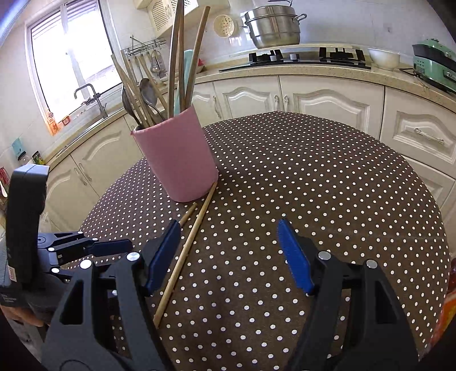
Operator: the pink cup at pixel (x=179, y=154), width
A rough figure will do.
Robot: 3 inches.
Operator: Need depth of the round table at pixel (x=342, y=177) from the camera. A rough figure will do.
Robot: 7 inches.
Operator: Can you tell how far the longer chopstick at pixel (x=187, y=245) is from the camera? A rough figure will do.
Robot: 6 inches.
